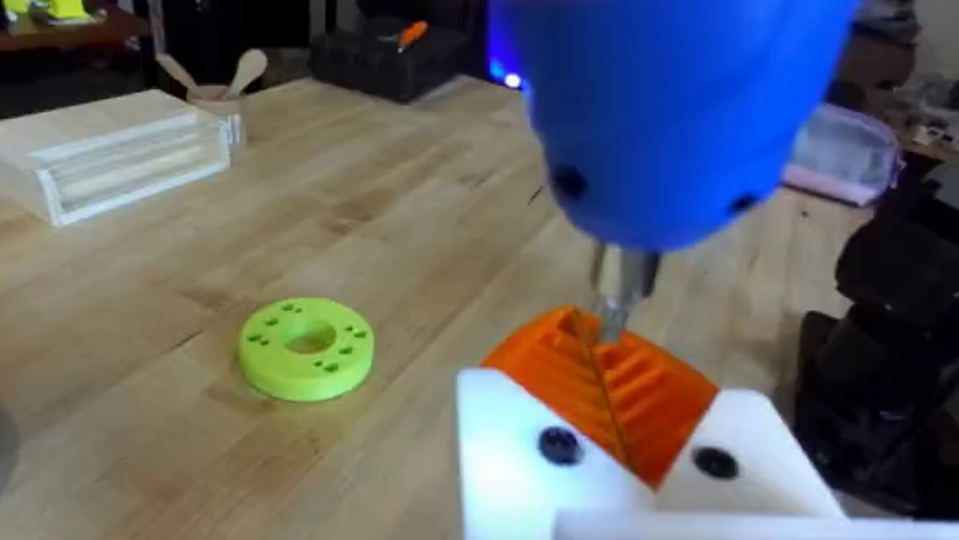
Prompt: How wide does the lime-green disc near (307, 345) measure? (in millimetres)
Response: approximately 88 millimetres

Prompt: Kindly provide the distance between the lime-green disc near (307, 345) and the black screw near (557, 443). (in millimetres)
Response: approximately 324 millimetres

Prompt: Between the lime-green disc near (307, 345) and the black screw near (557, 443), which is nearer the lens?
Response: the black screw

